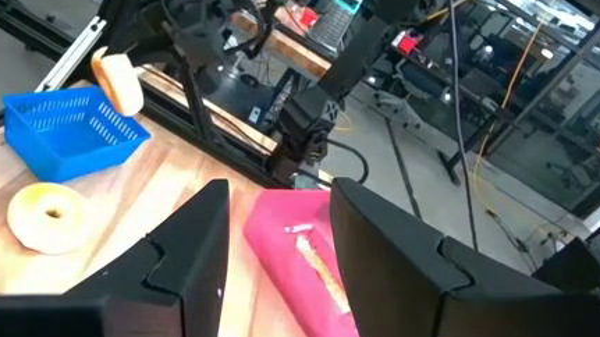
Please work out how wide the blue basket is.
Close to 0.162 meters.
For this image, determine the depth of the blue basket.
I'd say 0.611 meters.
